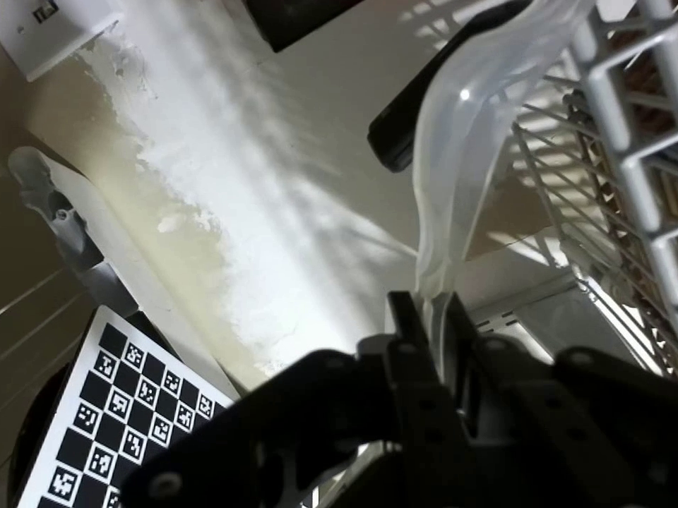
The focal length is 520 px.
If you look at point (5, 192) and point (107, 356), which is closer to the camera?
point (107, 356)

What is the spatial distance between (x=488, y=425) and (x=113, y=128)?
45.3cm

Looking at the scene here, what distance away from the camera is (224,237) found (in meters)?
0.505

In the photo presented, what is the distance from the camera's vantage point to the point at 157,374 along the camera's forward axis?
1.256 feet

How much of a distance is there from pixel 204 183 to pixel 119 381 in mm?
206

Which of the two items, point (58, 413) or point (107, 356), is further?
point (107, 356)

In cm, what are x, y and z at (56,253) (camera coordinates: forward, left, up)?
(52.7, 28.9, 0.0)

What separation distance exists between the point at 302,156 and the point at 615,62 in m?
0.359

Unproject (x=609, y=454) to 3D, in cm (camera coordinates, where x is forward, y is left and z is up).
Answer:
(8.3, -4.3, -3.2)

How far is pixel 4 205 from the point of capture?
0.509m

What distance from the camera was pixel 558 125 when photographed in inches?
17.20

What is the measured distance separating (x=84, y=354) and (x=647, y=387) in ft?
1.050

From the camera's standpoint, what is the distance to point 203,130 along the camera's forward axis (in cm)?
46.6

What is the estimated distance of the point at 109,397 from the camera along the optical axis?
33.6 centimetres

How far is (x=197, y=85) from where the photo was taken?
1.480 ft

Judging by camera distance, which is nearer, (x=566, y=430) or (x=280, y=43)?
(x=566, y=430)

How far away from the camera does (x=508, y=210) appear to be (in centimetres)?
47.5
